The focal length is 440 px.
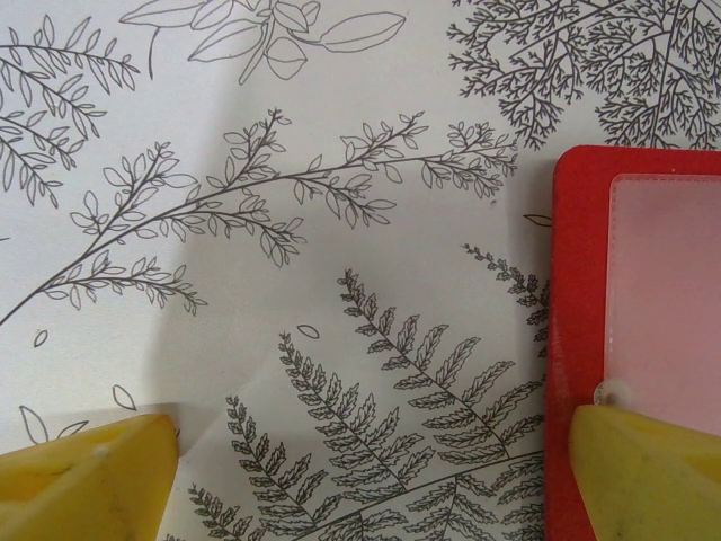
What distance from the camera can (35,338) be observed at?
0.10m

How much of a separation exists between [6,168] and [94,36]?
35mm

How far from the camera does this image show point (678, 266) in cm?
10.2

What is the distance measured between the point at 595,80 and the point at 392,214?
0.196ft

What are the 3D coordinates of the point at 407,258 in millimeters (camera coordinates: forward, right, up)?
(101, 10, 3)

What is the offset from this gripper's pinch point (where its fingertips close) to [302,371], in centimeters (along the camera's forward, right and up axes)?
(0.5, -1.6, 1.2)

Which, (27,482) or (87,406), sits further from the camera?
(87,406)

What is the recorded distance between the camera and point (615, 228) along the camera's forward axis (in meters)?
0.10

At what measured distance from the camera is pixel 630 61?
10.6 centimetres

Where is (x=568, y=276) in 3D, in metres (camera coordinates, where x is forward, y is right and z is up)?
(0.093, 0.044, -0.001)

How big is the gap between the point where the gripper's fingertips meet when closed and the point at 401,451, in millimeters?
11

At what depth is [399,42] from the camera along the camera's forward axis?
102 mm

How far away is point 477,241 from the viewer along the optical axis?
102 millimetres

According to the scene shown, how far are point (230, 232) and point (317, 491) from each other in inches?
2.41

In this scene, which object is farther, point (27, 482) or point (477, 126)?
point (477, 126)

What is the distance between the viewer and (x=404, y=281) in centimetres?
10.0

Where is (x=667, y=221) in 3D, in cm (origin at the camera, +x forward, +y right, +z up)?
(10.1, 7.0, 1.2)

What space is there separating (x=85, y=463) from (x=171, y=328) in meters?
0.03

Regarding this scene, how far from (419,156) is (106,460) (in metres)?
0.09

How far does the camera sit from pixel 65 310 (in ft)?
0.31

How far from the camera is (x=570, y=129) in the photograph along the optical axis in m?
0.10

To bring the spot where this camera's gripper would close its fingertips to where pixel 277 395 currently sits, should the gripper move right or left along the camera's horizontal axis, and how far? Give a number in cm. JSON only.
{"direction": "left", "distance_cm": 2.1}

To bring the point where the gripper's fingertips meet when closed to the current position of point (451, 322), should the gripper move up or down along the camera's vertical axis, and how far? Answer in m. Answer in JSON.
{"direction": "up", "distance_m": 0.022}

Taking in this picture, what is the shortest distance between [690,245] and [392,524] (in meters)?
0.09
